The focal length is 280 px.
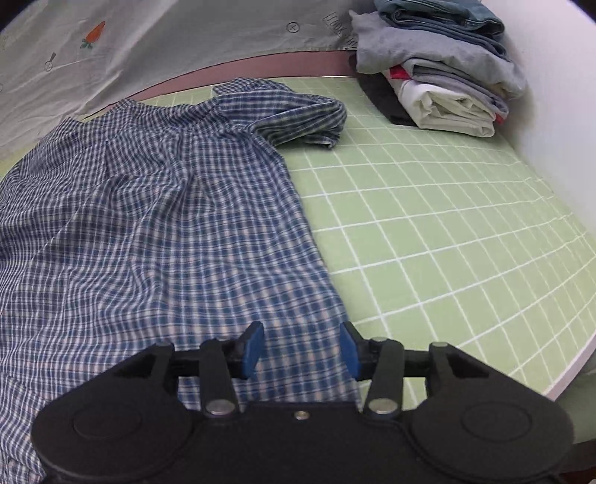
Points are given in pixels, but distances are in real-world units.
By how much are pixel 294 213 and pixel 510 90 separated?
455 millimetres

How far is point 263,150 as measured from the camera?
299mm

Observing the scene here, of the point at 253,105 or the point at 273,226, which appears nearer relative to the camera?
the point at 273,226

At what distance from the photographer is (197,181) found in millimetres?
272

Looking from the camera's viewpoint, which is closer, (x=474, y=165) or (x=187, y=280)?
(x=187, y=280)

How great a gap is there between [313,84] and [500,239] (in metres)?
0.47

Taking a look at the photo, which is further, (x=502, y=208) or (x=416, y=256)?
(x=502, y=208)

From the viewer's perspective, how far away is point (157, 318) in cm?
18.4

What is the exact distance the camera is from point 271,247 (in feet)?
0.78

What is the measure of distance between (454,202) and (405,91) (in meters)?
0.22

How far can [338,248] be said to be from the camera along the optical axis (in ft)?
0.81

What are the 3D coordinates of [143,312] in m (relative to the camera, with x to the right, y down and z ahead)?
(-0.123, 0.042, 0.185)

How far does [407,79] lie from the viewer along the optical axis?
0.36m

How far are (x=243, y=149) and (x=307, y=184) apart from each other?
9.8 cm

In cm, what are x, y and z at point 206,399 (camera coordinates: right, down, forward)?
(-2.4, 3.5, 5.8)

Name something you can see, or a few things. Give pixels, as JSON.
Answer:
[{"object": "plain white wall", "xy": [559, 112]}]

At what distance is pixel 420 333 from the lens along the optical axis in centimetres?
20.0

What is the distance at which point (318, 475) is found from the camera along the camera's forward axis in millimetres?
37
